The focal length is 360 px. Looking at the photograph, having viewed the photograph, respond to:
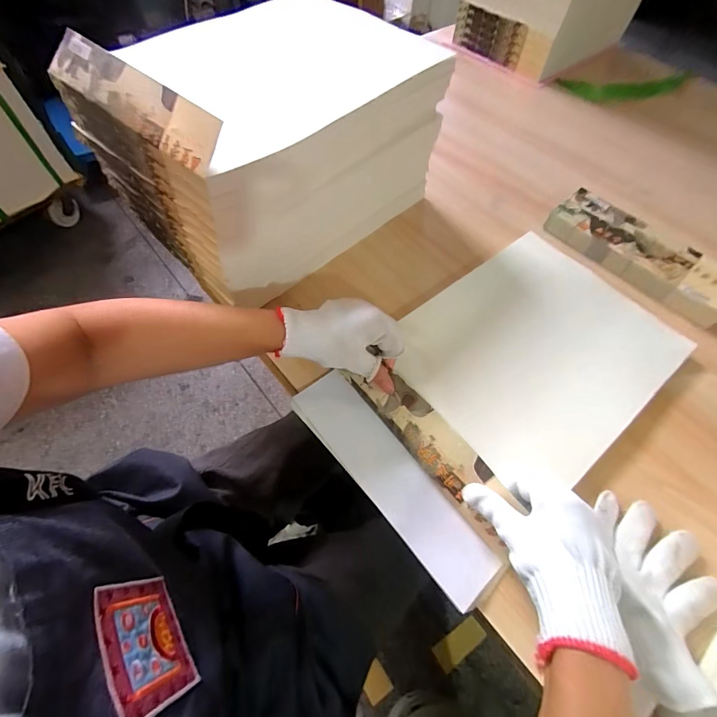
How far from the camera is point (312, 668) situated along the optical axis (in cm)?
38.4

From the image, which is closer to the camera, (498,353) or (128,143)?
(128,143)

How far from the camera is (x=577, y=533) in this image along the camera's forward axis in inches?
10.38

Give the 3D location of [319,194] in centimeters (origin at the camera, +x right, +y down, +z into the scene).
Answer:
(-4.5, -19.2, 41.4)

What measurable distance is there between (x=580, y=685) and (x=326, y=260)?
482 mm

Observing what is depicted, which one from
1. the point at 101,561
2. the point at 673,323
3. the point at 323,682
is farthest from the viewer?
the point at 673,323

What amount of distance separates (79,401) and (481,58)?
5.268 ft

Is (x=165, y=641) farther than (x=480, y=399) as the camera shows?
No

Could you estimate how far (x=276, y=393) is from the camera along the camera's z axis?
51.21 inches

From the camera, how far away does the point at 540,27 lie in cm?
76.0

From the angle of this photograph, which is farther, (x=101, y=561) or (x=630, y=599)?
(x=630, y=599)

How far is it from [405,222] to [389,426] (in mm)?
341

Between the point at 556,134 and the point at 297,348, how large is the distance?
2.375 feet

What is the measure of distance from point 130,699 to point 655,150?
1.088 meters

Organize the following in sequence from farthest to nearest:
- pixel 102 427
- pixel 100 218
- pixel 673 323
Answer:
1. pixel 100 218
2. pixel 102 427
3. pixel 673 323

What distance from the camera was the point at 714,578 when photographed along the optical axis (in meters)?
0.331

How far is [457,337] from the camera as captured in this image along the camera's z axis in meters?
0.448

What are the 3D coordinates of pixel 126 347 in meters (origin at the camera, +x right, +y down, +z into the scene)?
(-0.208, -0.010, 0.319)

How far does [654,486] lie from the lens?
1.252 ft

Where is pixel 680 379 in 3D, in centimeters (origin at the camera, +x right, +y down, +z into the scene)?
(39.9, 2.6, 44.2)

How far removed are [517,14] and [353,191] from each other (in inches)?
28.32

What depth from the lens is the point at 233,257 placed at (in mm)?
375

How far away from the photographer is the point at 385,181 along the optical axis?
1.635 ft
